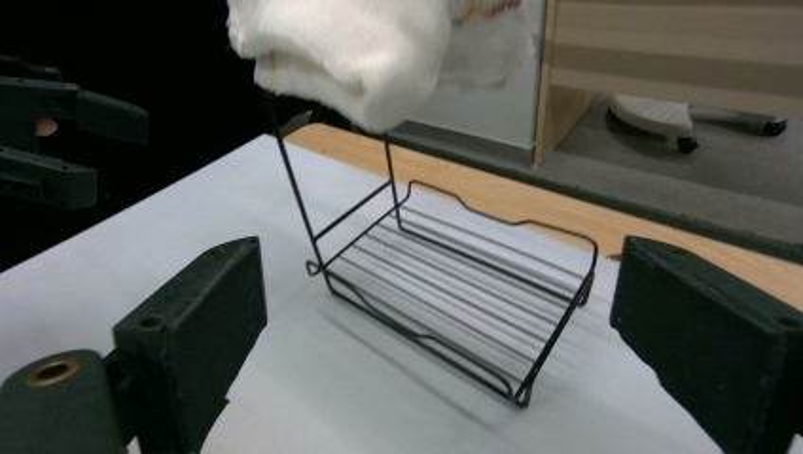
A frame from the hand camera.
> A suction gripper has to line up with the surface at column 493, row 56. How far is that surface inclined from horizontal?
75 degrees.
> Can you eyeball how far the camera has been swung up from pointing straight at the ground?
51 degrees.
